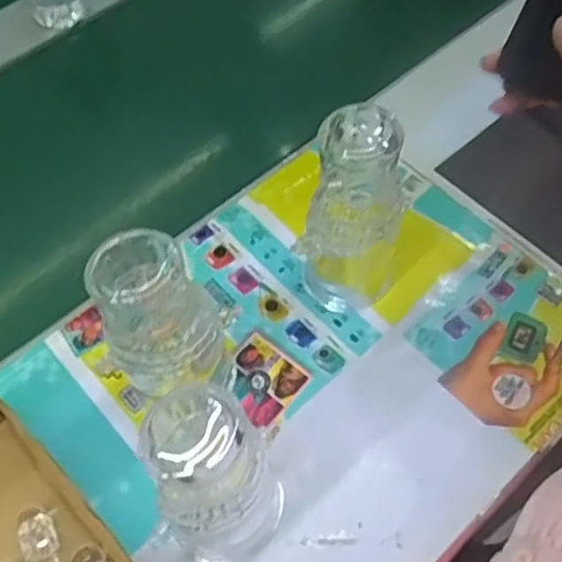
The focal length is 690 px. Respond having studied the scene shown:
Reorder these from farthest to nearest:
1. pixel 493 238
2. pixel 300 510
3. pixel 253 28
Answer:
1. pixel 253 28
2. pixel 493 238
3. pixel 300 510

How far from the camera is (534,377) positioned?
52.9cm

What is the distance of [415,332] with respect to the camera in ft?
1.83

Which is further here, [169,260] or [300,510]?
[300,510]

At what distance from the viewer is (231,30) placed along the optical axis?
1.32m

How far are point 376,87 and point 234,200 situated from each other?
869 mm

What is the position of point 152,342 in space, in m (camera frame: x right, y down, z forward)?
(-0.076, 0.037, 0.414)

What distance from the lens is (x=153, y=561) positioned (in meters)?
0.46

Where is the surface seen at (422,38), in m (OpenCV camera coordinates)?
(0.253, -0.434, 1.215)

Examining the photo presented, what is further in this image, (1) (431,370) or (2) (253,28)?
(2) (253,28)

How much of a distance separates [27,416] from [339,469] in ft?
0.80

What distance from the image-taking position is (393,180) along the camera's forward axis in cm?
47.9

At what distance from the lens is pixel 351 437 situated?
1.694ft

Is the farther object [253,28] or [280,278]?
[253,28]

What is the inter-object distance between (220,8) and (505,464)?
102.8cm

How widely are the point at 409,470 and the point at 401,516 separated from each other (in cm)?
3.4

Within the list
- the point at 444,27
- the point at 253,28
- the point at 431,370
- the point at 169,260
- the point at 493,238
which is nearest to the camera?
the point at 169,260

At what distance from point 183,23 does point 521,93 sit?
1.04 m

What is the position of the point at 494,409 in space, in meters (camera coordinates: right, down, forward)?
(0.163, 0.098, 0.518)

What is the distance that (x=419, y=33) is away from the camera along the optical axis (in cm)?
120.4

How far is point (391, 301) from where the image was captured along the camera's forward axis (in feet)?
2.21

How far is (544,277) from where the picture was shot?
22.52 inches

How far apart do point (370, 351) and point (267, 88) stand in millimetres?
1028
